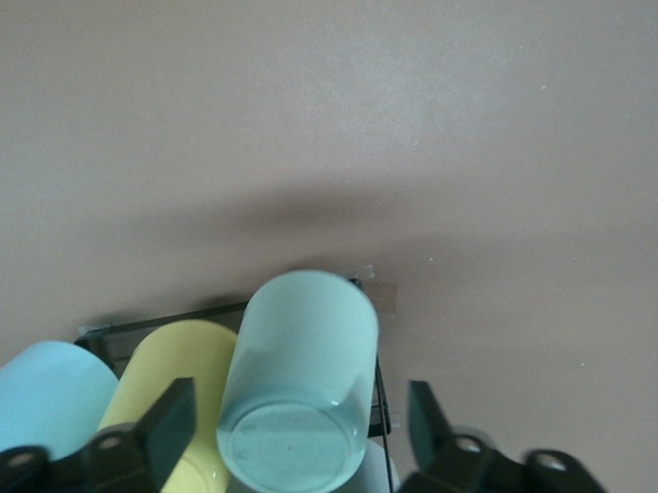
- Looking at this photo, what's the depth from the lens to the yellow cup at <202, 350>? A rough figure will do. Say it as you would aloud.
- one hundred ninety-three millimetres
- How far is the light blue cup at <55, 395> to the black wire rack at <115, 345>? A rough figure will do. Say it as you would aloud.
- one hundred eighteen millimetres
